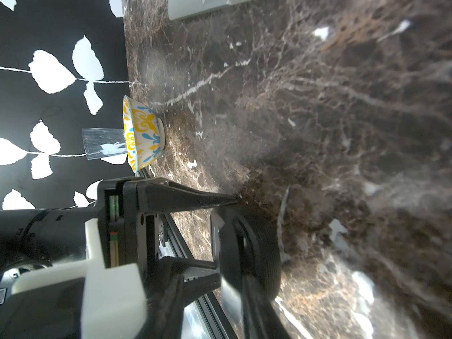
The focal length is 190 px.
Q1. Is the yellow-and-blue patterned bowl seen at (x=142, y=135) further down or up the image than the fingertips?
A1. up

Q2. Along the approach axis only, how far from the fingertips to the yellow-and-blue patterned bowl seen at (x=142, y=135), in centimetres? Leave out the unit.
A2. 21.5

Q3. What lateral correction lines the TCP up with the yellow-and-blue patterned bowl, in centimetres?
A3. left by 10.3

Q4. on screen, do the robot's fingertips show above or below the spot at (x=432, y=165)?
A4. below

